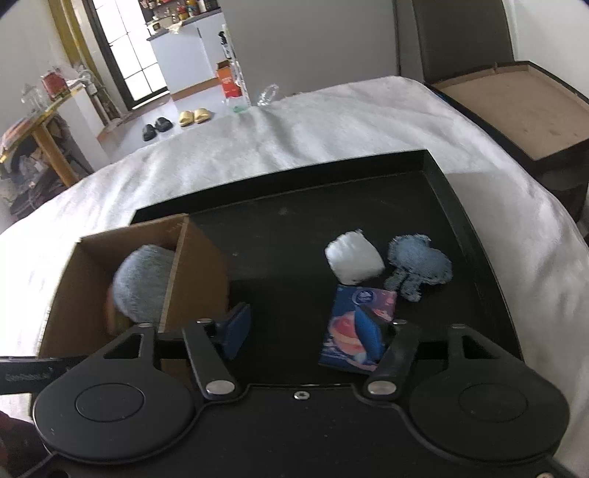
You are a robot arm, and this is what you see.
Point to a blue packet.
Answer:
(342, 332)
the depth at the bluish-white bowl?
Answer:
Not in frame
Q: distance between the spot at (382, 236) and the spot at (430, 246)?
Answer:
2.0 inches
